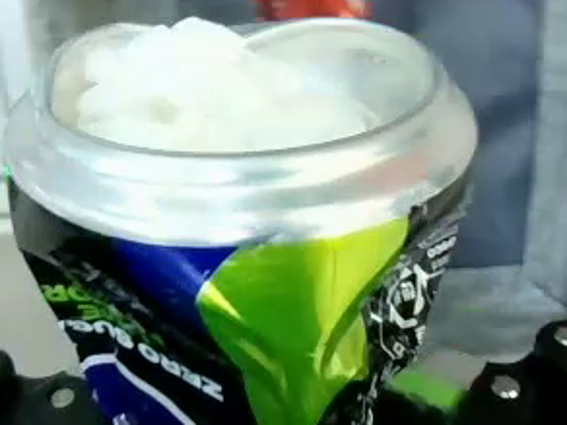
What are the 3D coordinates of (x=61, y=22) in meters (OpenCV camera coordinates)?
(-0.077, -0.066, 0.232)

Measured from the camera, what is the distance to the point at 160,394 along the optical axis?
10.7cm

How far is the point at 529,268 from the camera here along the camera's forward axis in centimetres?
32.8

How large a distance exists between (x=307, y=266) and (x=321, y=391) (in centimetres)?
2.1

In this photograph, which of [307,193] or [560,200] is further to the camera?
[560,200]

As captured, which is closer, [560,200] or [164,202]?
[164,202]

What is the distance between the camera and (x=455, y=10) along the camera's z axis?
288mm

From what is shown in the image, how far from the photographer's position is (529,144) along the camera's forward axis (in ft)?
1.008

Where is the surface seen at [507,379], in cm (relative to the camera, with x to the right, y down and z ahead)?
(3.6, 2.8, 11.0)

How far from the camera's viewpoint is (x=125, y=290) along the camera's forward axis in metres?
0.101

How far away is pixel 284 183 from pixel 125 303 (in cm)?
3.0

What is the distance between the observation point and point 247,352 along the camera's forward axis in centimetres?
10.1

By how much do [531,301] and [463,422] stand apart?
24.5 centimetres

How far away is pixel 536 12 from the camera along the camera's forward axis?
0.283 m

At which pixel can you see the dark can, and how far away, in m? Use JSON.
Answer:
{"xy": [241, 303], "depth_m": 0.099}

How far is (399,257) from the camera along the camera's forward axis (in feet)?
0.345

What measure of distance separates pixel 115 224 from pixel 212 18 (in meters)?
0.220
